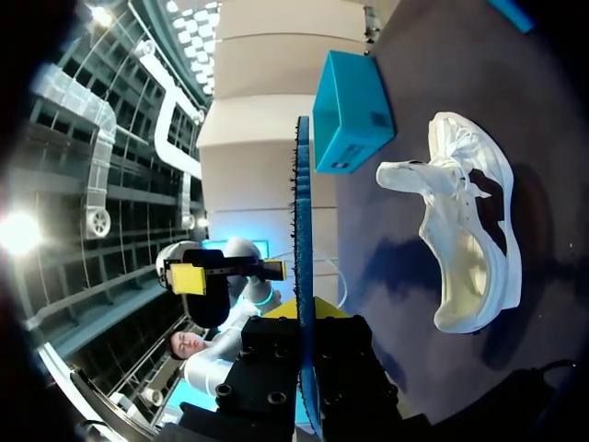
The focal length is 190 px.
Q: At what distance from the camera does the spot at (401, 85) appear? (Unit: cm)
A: roughly 32.3 cm
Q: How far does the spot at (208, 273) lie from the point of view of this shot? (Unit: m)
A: roughly 0.214 m
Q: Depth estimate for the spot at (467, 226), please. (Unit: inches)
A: roughly 5.1 in
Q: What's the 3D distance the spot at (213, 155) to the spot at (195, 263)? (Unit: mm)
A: roughly 1747 mm
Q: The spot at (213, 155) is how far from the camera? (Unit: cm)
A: roughly 160.7 cm
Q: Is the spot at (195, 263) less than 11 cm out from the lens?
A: no
